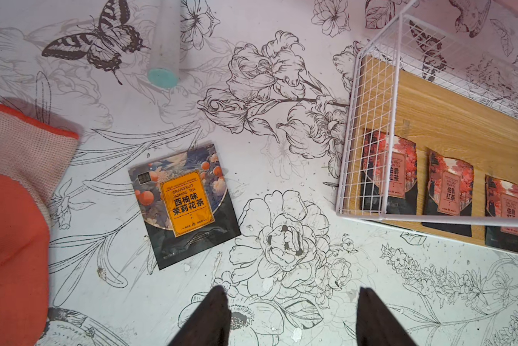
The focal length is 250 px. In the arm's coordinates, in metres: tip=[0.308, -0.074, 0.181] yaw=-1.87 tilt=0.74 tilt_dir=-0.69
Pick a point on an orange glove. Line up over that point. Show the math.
Orange glove: pixel (2, 181)
Spot straight below the gripper: (238, 246)
Offset right in the picture ≈ -0.183 m
Offset up in the picture ≈ 0.053 m
Picture right, in the arm's axes = (cos(yaw), sin(yaw)) = (cos(-1.87), sin(-1.87)) = (-0.295, -0.956)
Picture up, in the arm's axes = (-sin(yaw), cos(yaw)) = (0.956, -0.295)
Move = offset right · picture right + offset up · picture up = -0.183 · (-0.295, -0.956) + 0.053 · (0.956, -0.295) = (0.105, 0.159) m
Goal = tip + move = (0.308, -0.074) + (0.105, 0.159) = (0.413, 0.085) m
Distance to move = √(0.105² + 0.159²) = 0.191 m
Lined up before the move (within 0.02 m)? 0.191 ≥ 0.02, so no
